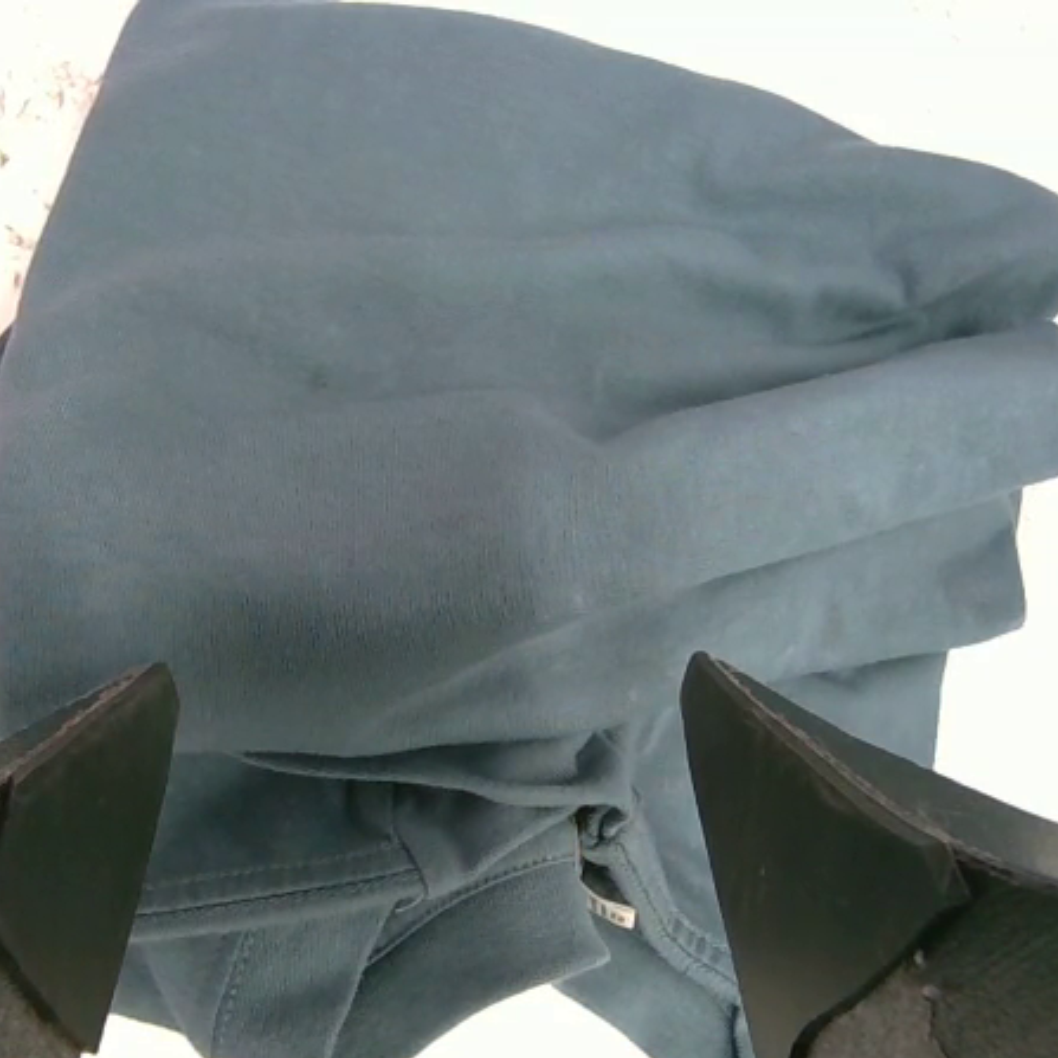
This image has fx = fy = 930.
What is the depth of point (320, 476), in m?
0.17
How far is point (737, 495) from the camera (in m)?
0.19
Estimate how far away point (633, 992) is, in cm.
22.2
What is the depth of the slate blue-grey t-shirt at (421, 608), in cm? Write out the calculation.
Real size ≈ 24.9 cm
Edge pixels: (201, 1049), (689, 73)
Apparent size = √((689 − 201)² + (1049 − 73)²) = 1091 px
Depth = focal length × real size / apparent size = 930 × 24.9 / 1091 = 21.2 cm
